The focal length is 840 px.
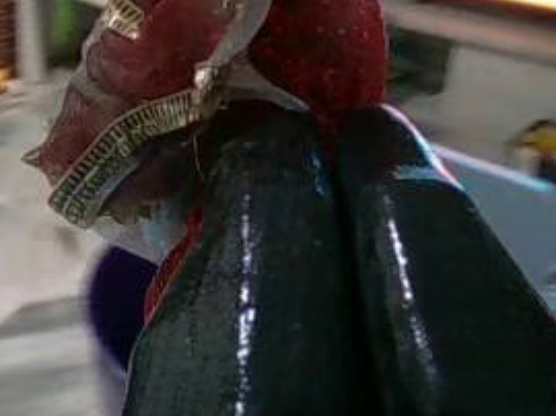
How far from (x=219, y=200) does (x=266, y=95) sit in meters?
0.02

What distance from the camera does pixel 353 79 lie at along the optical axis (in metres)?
0.09

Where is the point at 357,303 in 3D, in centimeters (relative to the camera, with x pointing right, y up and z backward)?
(0.6, -0.7, -6.8)

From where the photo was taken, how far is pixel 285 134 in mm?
79

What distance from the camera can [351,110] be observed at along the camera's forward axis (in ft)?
0.30

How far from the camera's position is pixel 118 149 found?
10.4 cm

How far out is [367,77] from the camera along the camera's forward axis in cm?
9.3

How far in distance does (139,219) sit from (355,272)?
47mm

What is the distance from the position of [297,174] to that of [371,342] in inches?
0.66

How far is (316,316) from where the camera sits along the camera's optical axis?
0.06m

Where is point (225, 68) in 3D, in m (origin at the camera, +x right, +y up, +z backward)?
(-0.006, 0.015, -0.091)

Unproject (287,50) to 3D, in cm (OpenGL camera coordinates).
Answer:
(0.1, 1.7, -9.0)

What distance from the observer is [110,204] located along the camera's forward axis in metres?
0.11

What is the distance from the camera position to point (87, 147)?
10.8cm

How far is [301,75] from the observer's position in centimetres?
9.0
